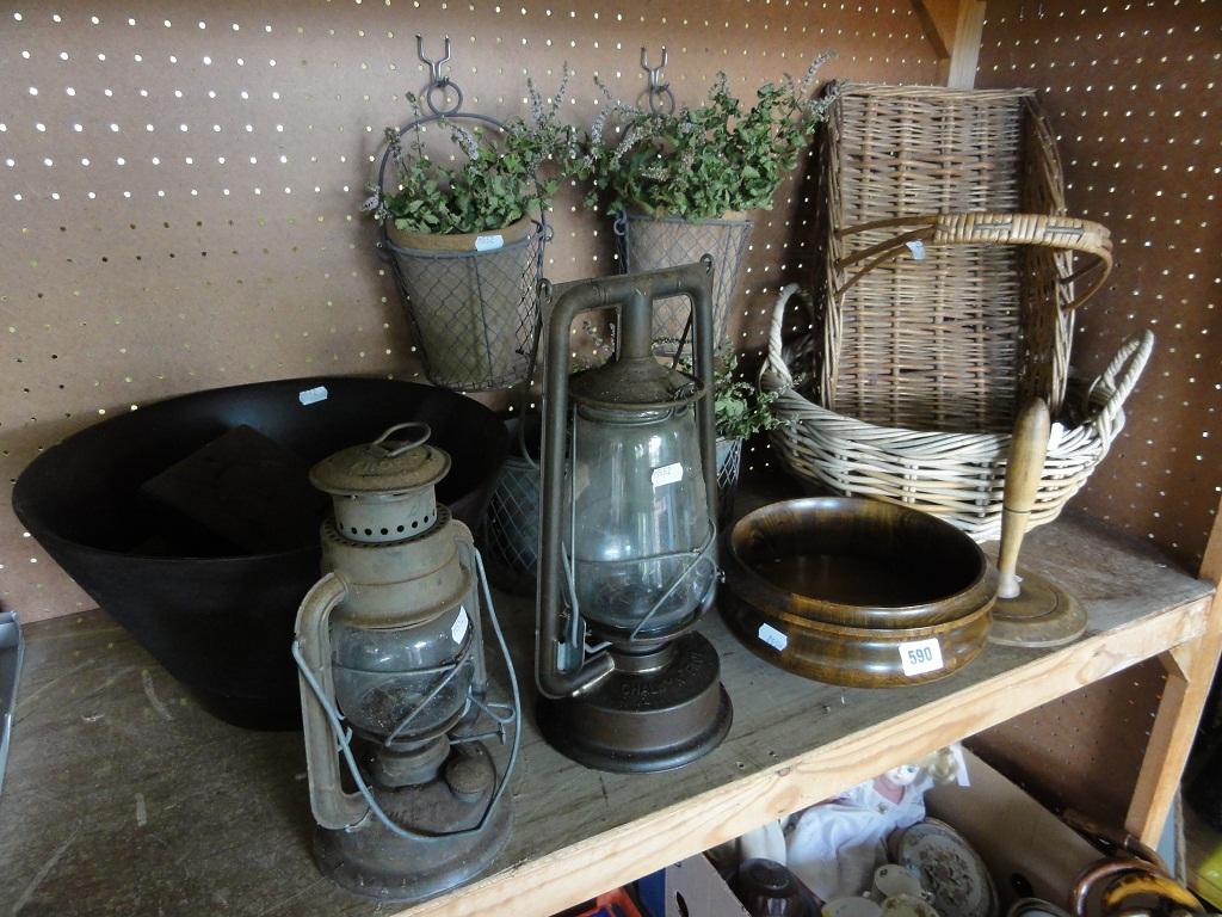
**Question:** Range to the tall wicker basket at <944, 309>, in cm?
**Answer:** 116.0

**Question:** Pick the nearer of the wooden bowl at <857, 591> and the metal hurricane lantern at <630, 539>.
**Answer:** metal hurricane lantern

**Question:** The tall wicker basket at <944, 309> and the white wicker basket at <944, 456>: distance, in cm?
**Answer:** 26.6

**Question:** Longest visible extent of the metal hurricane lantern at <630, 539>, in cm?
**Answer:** 36.5

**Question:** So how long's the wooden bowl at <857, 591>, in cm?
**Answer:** 23.8

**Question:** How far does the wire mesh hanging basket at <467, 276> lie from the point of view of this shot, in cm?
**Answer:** 89.5

